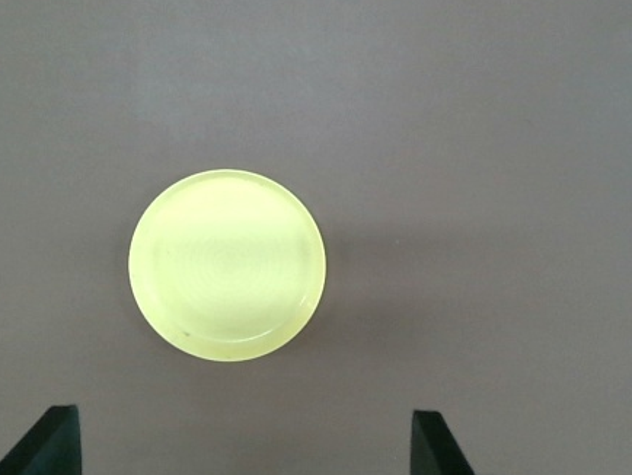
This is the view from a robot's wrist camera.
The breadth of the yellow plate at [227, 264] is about 18.7 centimeters.
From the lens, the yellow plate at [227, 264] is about 54.8 centimeters away.
